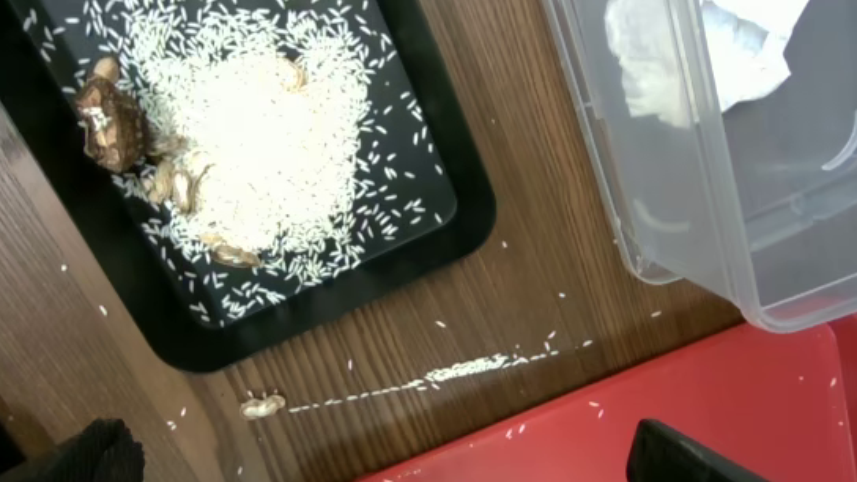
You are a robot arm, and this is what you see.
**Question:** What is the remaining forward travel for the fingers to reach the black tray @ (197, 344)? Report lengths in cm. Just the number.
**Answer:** 16.5

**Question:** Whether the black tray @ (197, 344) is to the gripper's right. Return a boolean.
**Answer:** False

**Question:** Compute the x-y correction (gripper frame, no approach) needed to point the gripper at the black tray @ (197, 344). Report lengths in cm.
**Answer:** 10.4 left and 9.2 down

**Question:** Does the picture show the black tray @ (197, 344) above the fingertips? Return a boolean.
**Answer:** True

